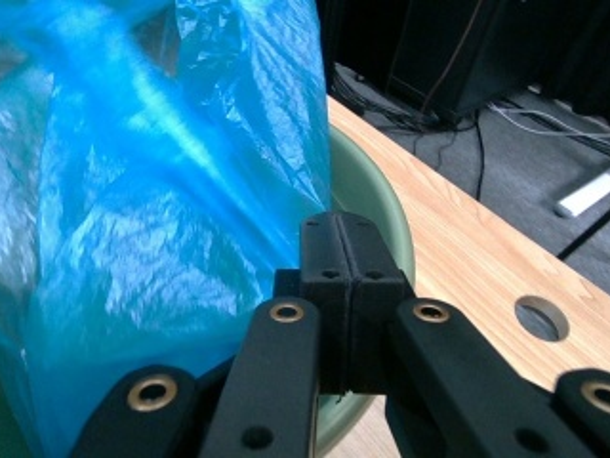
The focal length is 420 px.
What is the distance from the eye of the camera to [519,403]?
0.052m

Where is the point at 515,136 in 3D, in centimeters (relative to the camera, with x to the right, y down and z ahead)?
(88.3, -38.9, 175.8)

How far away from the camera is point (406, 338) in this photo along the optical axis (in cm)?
6.7

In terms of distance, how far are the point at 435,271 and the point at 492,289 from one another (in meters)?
0.057

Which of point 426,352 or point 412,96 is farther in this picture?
point 412,96

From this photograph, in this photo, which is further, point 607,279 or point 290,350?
point 607,279

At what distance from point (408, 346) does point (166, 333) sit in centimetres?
7.5

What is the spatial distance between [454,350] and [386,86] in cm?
173.6

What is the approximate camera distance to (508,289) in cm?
41.3

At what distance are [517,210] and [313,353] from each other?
155.7 centimetres

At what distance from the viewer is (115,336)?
0.117 metres

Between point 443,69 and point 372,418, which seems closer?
point 372,418

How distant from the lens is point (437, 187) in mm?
508

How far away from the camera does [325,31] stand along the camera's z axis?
1.480 m

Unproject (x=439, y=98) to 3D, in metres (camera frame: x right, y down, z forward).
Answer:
(0.510, -0.498, 1.588)

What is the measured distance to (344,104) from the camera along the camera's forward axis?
1.711 m

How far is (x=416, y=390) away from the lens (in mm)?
68

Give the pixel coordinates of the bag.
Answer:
[126, 208]
